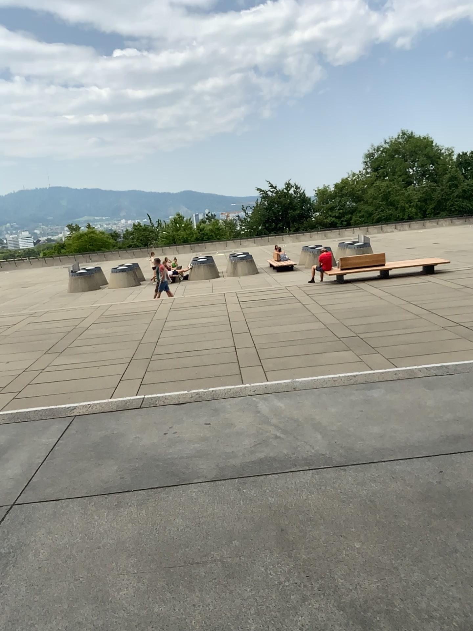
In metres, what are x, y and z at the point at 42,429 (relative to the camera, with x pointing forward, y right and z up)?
(3.99, -1.48, -0.87)

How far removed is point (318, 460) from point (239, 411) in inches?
43.4

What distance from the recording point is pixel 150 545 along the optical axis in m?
2.39

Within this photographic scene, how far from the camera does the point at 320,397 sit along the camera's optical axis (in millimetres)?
4223

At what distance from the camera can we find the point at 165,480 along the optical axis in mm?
2998

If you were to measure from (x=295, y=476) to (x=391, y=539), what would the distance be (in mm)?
763

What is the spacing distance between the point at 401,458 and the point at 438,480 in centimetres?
31

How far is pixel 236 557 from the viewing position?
7.37ft

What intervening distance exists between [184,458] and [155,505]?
0.53 meters

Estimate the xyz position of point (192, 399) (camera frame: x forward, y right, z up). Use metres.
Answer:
(4.49, -0.39, -0.73)

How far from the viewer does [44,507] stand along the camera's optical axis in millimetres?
2820

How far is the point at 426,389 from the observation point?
4039 millimetres

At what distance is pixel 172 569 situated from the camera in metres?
2.20

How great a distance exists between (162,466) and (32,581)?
1.07 metres

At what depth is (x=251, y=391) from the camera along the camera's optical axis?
15.0ft

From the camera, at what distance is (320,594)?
6.50 feet

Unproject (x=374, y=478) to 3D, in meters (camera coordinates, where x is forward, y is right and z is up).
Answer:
(2.80, 0.73, -0.88)
